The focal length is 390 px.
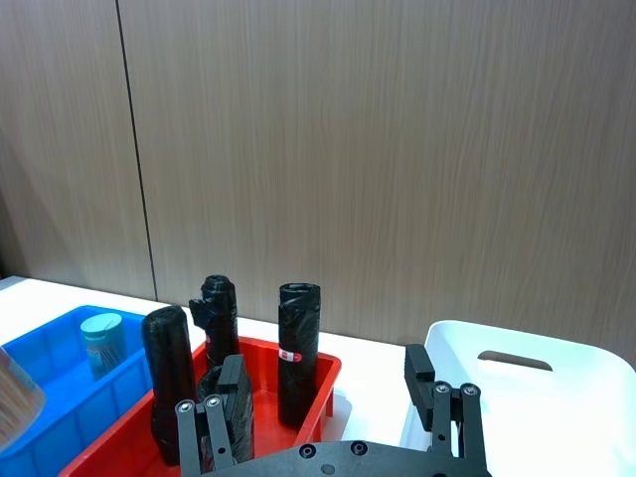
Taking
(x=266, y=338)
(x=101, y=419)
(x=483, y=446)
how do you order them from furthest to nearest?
(x=266, y=338), (x=101, y=419), (x=483, y=446)

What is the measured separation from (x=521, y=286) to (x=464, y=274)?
0.08m

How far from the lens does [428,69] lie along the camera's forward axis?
0.49 meters

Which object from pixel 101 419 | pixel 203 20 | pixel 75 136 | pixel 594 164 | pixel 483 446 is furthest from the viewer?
pixel 75 136

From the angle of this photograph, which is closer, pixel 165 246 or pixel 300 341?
pixel 300 341

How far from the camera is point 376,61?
1.662ft

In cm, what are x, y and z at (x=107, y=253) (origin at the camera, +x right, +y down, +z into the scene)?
(-40.2, 2.8, 75.1)

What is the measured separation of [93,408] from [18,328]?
1.194 ft

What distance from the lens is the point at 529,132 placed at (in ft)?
1.56

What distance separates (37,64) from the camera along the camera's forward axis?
0.66 metres

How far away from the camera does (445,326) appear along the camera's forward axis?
0.46 meters

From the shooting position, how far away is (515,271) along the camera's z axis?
0.53 m

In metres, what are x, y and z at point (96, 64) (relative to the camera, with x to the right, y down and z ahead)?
(-0.356, -0.285, 0.629)

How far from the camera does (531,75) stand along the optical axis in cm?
45.8

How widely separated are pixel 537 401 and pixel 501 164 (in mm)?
288

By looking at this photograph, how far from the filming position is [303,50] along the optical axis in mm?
531

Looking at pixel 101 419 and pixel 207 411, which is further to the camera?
pixel 101 419

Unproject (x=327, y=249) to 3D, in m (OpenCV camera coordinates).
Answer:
(0.017, 0.016, 0.611)

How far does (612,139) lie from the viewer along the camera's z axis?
45.2 cm

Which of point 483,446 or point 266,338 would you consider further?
point 266,338

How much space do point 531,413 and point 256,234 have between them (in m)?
0.45

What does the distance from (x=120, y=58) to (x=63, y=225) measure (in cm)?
35.3

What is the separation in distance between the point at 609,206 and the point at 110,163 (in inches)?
29.73
